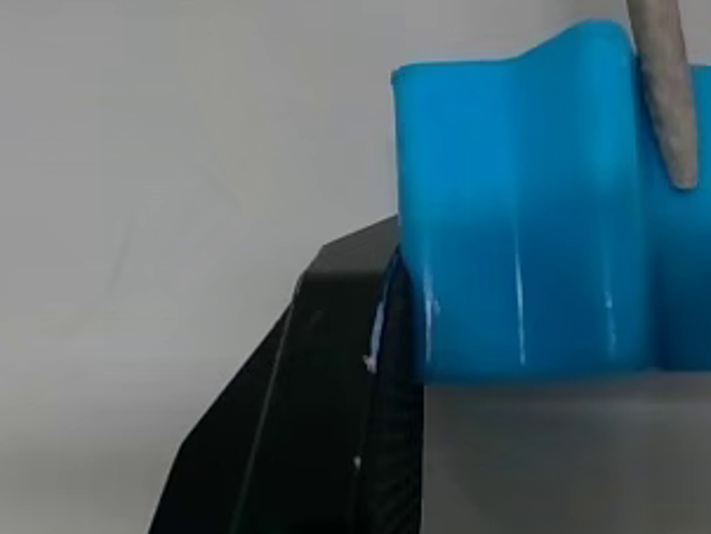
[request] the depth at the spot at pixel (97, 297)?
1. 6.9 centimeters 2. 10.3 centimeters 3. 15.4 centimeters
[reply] 2
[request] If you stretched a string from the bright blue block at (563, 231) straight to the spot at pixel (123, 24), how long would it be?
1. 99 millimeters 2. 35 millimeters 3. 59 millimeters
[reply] 3
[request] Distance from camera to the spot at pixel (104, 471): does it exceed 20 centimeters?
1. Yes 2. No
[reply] 2
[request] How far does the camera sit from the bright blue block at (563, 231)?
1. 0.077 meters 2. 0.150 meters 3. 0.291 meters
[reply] 1
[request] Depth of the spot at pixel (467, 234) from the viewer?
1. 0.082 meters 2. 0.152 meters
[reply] 1
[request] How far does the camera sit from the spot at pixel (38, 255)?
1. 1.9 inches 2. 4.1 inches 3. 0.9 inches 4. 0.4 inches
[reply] 2
